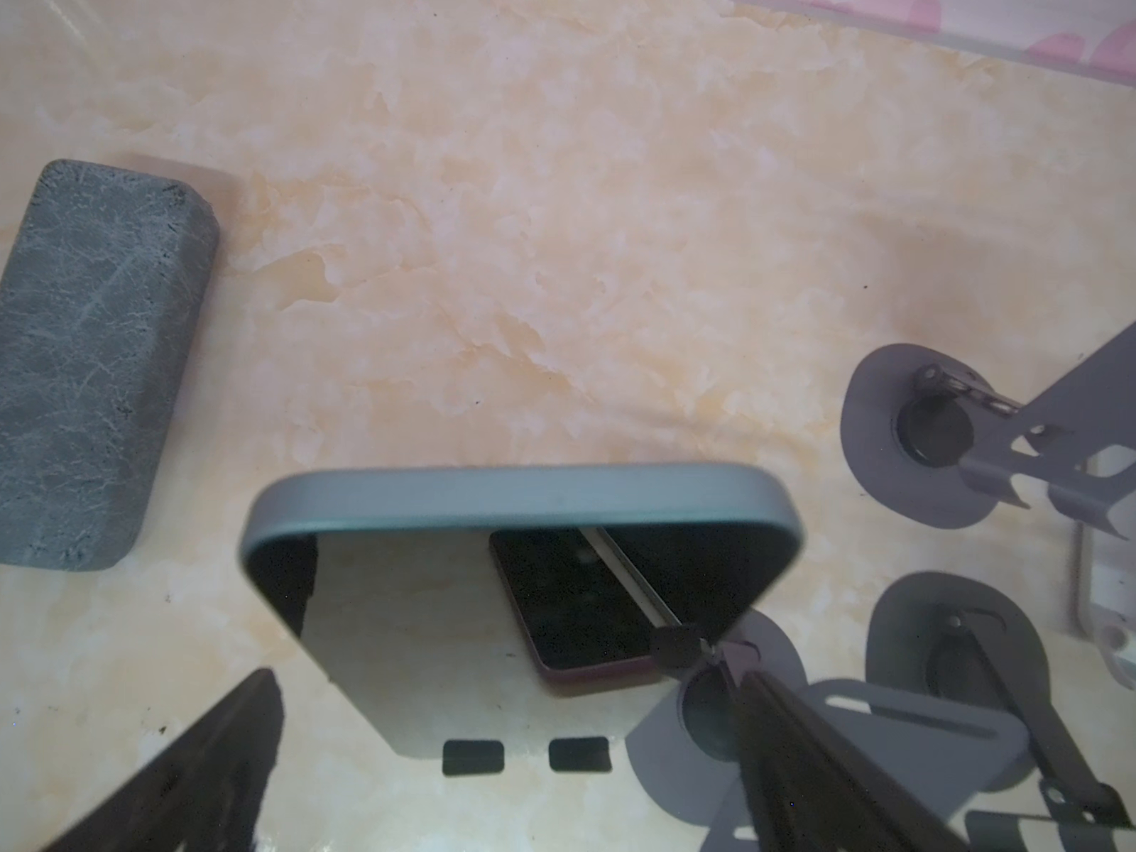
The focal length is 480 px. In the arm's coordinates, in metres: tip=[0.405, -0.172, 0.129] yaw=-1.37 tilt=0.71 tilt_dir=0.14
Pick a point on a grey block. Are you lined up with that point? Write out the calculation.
Grey block: pixel (63, 370)
Going straight down, the gripper lands at: (501, 699)
Error right in the picture: about -0.171 m
Error up in the picture: about 0.095 m
Picture right, in the arm's axes = (cos(yaw), sin(yaw)) = (cos(-1.37), sin(-1.37)) = (0.199, -0.980)
Picture up, in the arm's axes = (-sin(yaw), cos(yaw)) = (0.980, 0.199)
Move = error right * picture right + error up * picture up = -0.171 * (0.199, -0.980) + 0.095 * (0.980, 0.199) = (0.059, 0.186) m
Goal = tip + move = (0.405, -0.172) + (0.059, 0.186) = (0.464, 0.014) m
Length of the move = sqrt(0.059^2 + 0.186^2) = 0.195 m
Lined up (within 0.02 m)? 0.195 >= 0.02, so no
